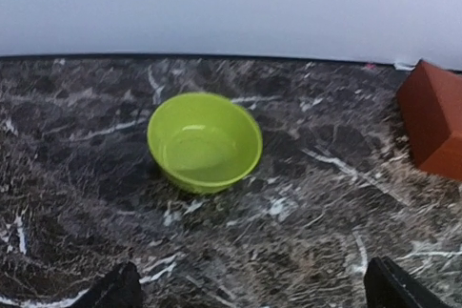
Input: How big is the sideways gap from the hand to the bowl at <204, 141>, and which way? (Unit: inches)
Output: Looks like 2.1 inches left.
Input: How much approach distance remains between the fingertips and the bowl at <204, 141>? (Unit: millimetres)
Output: The bowl at <204, 141>: 253 millimetres.
